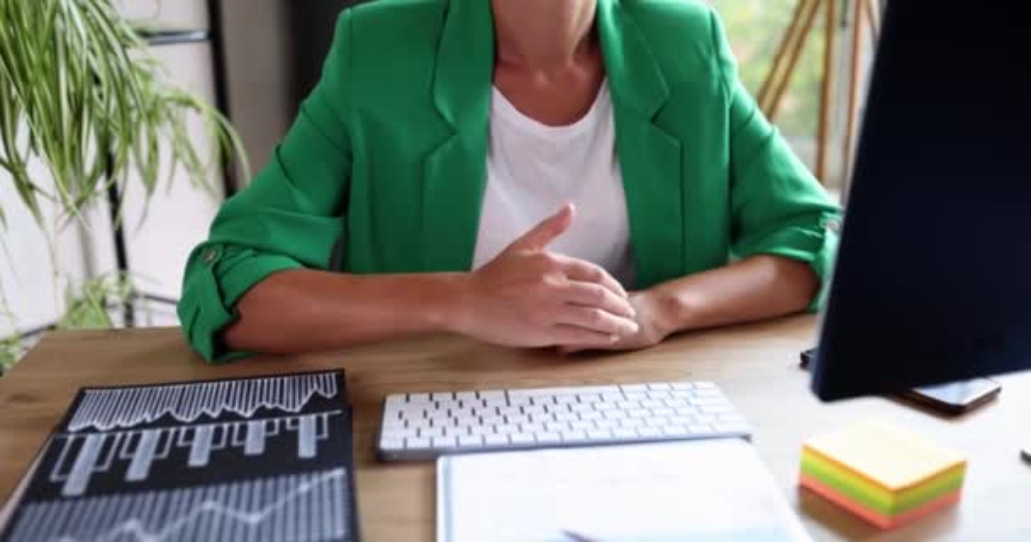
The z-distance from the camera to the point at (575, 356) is one hundred seventeen centimetres.
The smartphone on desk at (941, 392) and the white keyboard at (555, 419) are twenty-nine centimetres apart.
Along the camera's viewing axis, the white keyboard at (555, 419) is one hundred three centimetres out.
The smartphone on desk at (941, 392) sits one hundred six centimetres from the camera.
